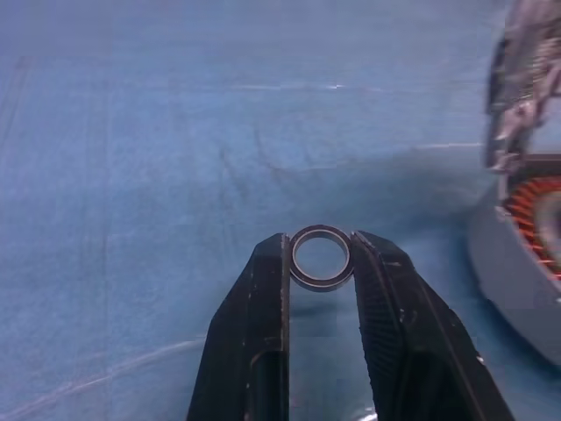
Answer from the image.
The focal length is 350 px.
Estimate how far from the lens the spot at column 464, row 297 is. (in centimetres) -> approximately 12.8 cm
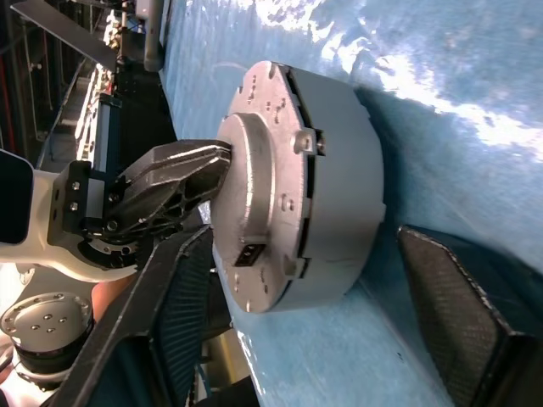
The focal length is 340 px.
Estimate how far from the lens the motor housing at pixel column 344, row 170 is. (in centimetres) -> approximately 8.8 cm
